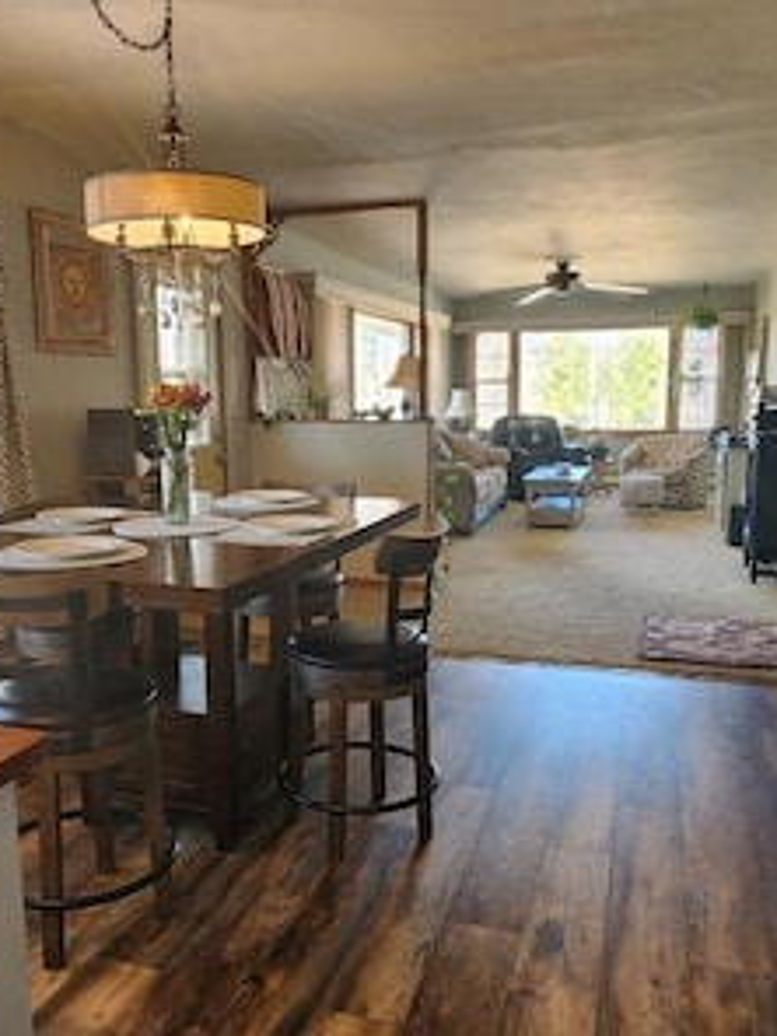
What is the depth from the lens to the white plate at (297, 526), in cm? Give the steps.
Opposite edges: (244, 524), (339, 524)
Real size across the line of sight ≈ 28.2 cm
Apparent size = 339 - 244 = 95 px
Focal length ≈ 920 px
Depth = focal length × real size / apparent size = 920 × 28.2 / 95 = 273.1 cm
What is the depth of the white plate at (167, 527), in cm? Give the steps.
Opposite edges: (112, 527), (234, 527)
Real size across the line of sight ≈ 36.5 cm
Apparent size = 234 - 112 = 122 px
Depth = focal length × real size / apparent size = 920 × 36.5 / 122 = 275.2 cm
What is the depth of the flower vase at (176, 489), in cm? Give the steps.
Opposite edges: (175, 448), (177, 524)
Real size across the line of sight ≈ 23.6 cm
Apparent size = √((177 - 175)² + (524 - 448)²) = 76 px
Depth = focal length × real size / apparent size = 920 × 23.6 / 76 = 285.7 cm
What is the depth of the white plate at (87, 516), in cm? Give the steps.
Opposite edges: (33, 515), (128, 515)
Real size across the line of sight ≈ 30.4 cm
Apparent size = 128 - 33 = 95 px
Depth = focal length × real size / apparent size = 920 × 30.4 / 95 = 294.4 cm
